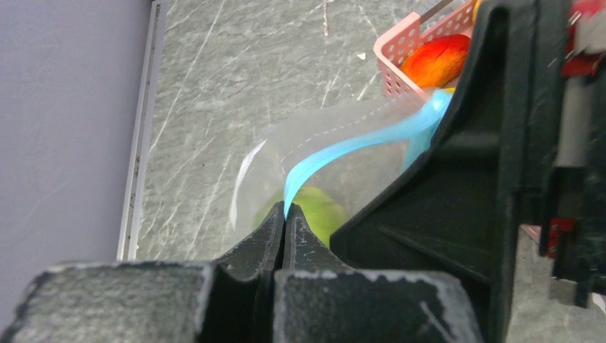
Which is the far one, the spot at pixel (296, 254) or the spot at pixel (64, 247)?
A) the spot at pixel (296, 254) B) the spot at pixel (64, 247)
B) the spot at pixel (64, 247)
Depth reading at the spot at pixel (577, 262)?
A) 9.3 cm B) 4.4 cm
A) 9.3 cm
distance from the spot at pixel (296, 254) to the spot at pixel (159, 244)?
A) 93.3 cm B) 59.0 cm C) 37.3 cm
C) 37.3 cm
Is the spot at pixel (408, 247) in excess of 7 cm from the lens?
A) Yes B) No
A) Yes
